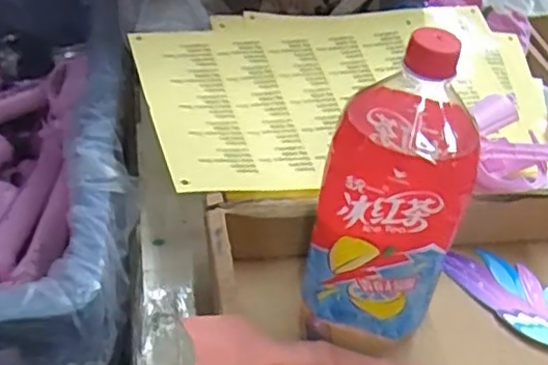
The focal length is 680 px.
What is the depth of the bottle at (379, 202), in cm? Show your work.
Opposite edges: (435, 27), (373, 337)
Real size ≈ 20.7 cm
Size in pixels = √((435 − 373)² + (337 − 27)²) = 316 px
Depth = focal length × real size ÷ size in pixels = 680 × 20.7 ÷ 316 = 44.5 cm
